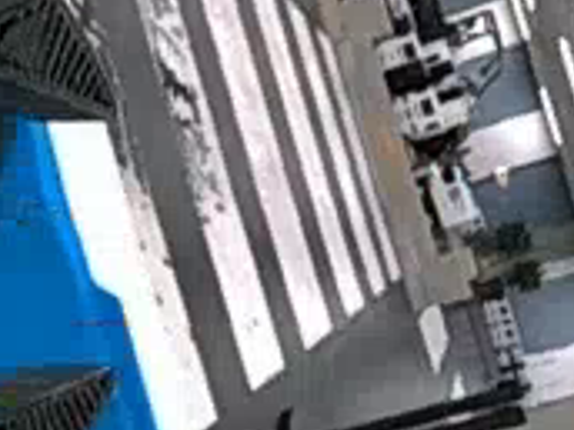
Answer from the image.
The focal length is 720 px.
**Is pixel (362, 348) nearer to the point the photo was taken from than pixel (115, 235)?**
no

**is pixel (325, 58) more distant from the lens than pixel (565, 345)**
no

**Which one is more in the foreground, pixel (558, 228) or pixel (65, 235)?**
pixel (65, 235)

